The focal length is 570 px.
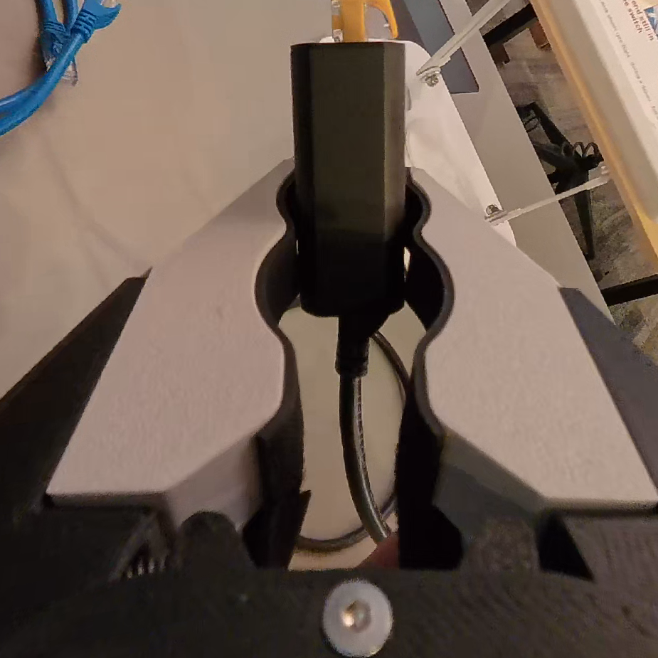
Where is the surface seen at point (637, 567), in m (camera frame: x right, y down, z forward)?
(0.031, 0.023, 0.061)

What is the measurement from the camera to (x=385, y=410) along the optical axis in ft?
1.222

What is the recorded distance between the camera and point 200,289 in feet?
0.307

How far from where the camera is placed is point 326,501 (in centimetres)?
33.0

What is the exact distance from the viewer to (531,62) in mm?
2399

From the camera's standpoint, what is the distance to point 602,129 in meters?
0.321

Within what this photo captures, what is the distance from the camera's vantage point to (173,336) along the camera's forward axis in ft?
0.282

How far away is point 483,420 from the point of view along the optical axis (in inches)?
2.91

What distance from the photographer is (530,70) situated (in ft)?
7.802

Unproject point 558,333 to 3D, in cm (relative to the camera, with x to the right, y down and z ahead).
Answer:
(3.4, 0.0, 8.5)

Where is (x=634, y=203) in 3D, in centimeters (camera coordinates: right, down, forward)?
(18.4, -7.7, 32.5)

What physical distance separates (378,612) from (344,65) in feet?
0.265

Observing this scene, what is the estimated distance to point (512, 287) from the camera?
0.092 meters
